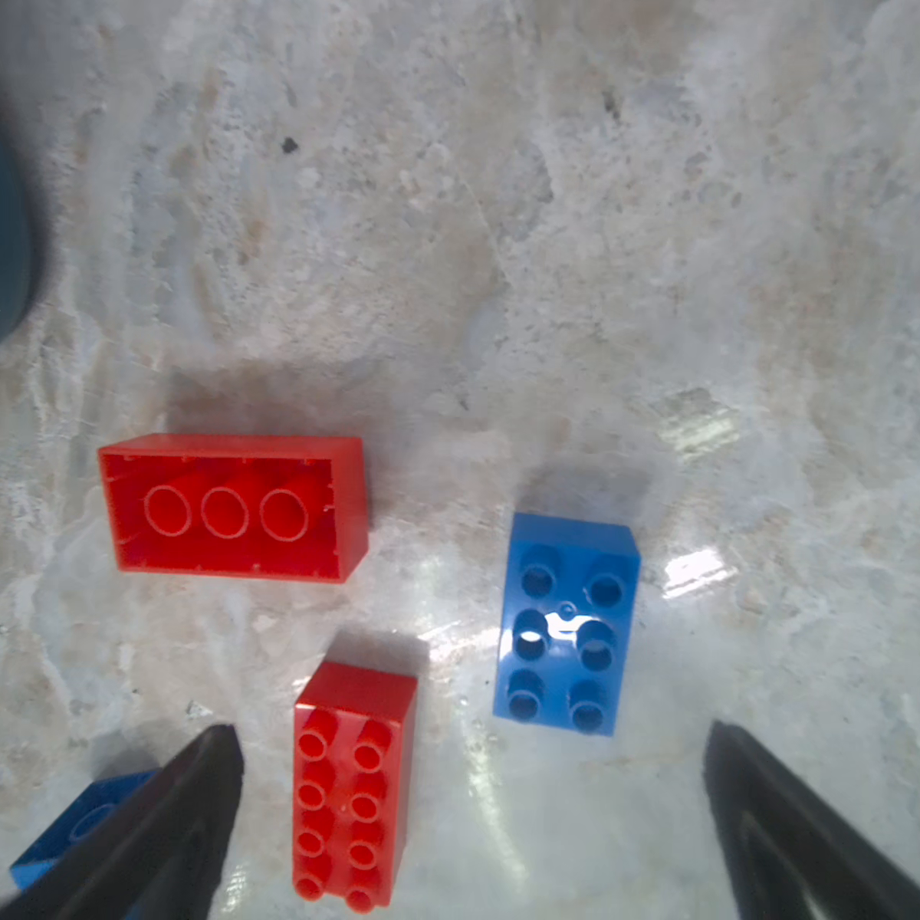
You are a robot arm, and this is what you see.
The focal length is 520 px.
the long red lego at (x=356, y=704) side relative to gripper (left/right): left
tool tip to the long red lego at (x=356, y=704) along axis: 0.042 meters
